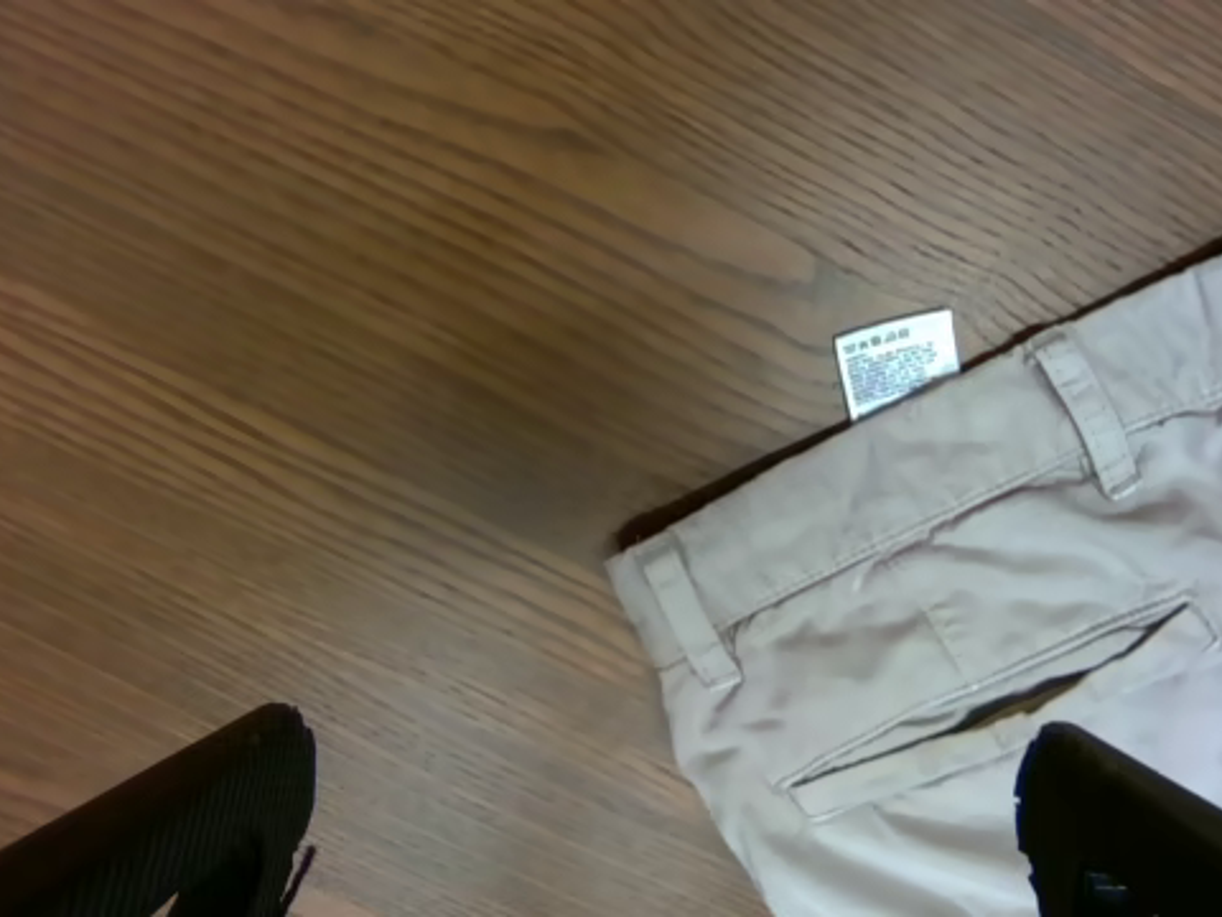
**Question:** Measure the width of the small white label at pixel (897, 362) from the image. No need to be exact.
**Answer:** 2 centimetres.

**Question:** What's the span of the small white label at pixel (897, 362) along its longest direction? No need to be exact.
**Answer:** 4 centimetres.

